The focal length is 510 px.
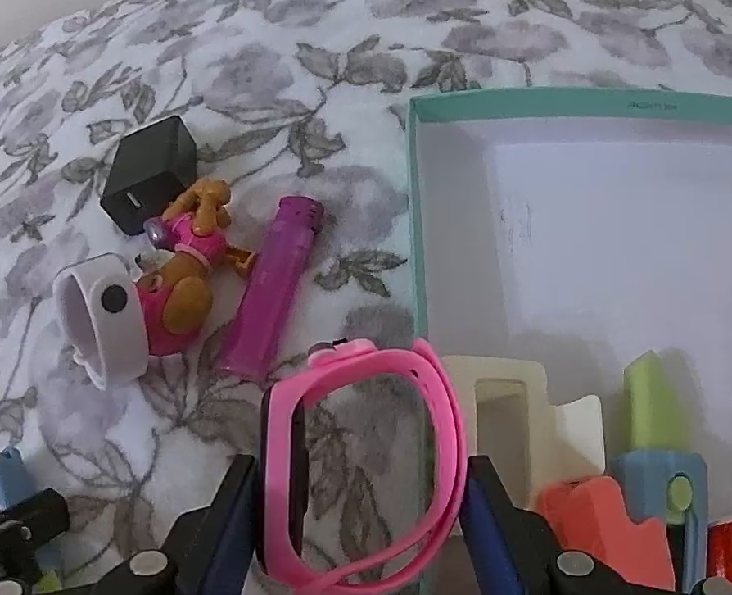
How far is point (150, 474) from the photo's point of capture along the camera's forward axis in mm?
175

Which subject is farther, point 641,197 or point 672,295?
point 641,197

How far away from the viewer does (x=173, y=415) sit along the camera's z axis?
18.5 centimetres

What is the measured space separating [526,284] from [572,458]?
0.246ft

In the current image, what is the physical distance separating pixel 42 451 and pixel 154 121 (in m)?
0.204

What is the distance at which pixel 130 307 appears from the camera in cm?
16.5

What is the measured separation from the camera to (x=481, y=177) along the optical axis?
0.690 feet

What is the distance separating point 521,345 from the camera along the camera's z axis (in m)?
0.173

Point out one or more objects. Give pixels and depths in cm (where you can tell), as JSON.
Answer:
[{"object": "pink smartwatch", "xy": [428, 406]}, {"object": "purple lighter", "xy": [268, 283], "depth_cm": 19.6}, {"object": "black charger cube", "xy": [148, 167], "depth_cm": 21.7}, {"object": "teal-edged white box", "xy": [618, 100], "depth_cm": 19.3}, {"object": "white watch", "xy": [96, 324], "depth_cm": 16.0}, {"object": "cream toy", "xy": [499, 414], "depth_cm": 14.0}]

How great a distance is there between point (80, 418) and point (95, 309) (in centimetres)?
6.7

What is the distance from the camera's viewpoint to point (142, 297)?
0.574 feet

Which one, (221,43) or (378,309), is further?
(221,43)

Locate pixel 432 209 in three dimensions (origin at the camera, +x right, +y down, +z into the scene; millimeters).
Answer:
(28, -37, 206)

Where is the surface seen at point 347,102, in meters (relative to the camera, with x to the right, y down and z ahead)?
(-0.009, -0.103, 0.252)

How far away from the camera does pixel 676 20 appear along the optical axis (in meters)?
0.257

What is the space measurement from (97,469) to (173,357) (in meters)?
0.059

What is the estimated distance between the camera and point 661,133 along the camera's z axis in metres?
0.202

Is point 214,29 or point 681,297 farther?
point 214,29
